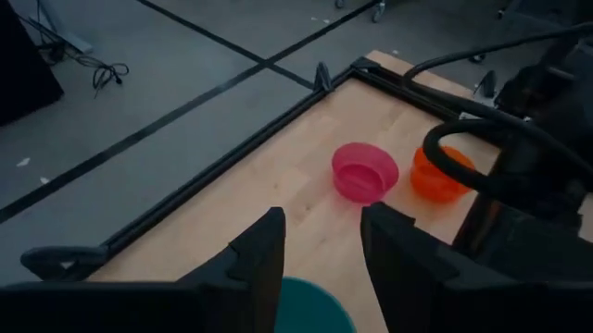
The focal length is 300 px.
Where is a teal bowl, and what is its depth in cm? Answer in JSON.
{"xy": [311, 313], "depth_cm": 31.1}
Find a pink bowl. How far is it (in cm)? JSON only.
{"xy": [363, 166], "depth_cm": 57.5}
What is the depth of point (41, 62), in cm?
154.4
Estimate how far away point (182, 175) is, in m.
1.443
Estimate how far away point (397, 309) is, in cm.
7.7
